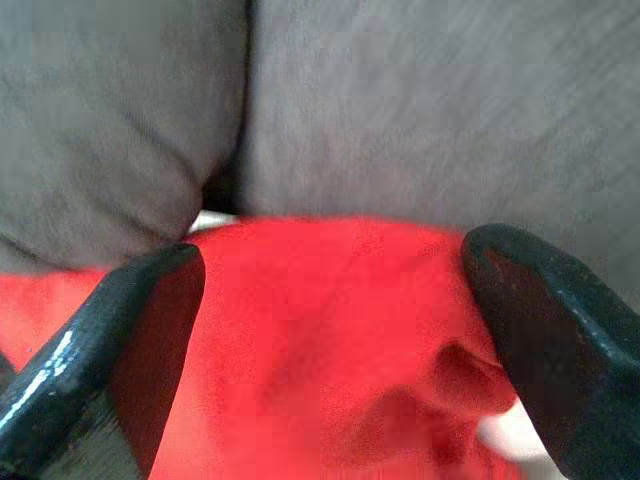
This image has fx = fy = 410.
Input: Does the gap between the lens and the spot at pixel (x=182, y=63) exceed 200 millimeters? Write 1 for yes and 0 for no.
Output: 0
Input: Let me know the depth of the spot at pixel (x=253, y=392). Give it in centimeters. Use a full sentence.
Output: Relative to the camera, the spot at pixel (x=253, y=392) sits at a depth of 11.8 centimeters.
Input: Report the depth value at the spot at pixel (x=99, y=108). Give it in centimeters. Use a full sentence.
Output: Looking through the camera, the spot at pixel (x=99, y=108) is about 13.5 centimeters away.
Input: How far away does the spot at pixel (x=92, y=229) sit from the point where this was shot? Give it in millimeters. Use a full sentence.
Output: The distance between the lens and the spot at pixel (x=92, y=229) is 147 millimeters.
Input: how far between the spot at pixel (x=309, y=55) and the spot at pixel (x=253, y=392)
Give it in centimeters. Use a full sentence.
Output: The distance of the spot at pixel (x=309, y=55) from the spot at pixel (x=253, y=392) is about 11.1 centimeters.
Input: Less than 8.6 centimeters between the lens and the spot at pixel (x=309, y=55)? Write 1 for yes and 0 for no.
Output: 0
